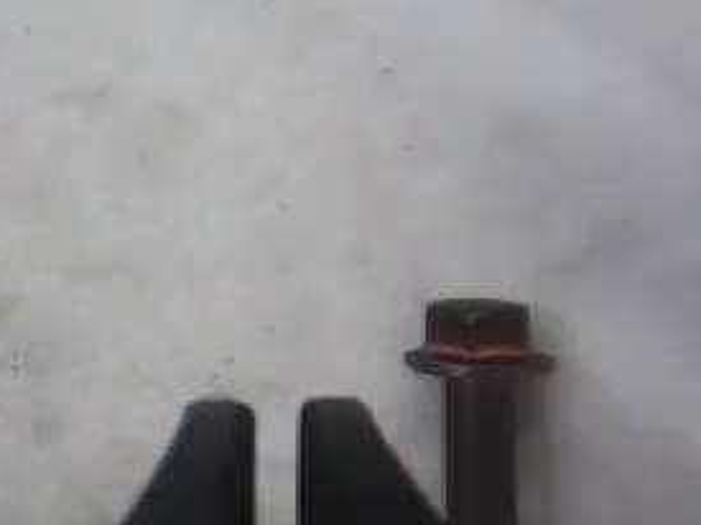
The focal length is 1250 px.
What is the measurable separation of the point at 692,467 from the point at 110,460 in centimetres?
8.4

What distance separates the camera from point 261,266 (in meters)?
0.19

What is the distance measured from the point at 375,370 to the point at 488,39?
53 millimetres

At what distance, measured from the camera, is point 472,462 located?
173 millimetres

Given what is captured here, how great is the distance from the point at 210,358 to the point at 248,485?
0.09 meters

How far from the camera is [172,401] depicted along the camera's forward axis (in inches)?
7.45

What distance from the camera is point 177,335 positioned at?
190 mm

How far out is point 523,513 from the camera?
0.601ft

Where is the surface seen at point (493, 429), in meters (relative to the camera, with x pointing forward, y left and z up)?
(0.173, -0.019, -0.022)

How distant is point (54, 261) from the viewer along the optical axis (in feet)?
0.63

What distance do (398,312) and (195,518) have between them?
9.6 centimetres

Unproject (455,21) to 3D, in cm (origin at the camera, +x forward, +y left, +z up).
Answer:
(18.8, -1.6, 3.7)

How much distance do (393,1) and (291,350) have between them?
0.182ft

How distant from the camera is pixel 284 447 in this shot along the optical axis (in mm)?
187

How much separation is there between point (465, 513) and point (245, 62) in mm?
74

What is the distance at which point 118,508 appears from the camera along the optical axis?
18.9cm

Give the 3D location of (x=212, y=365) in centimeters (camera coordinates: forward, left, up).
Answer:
(18.9, 2.1, -1.5)

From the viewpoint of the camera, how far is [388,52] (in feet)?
0.62
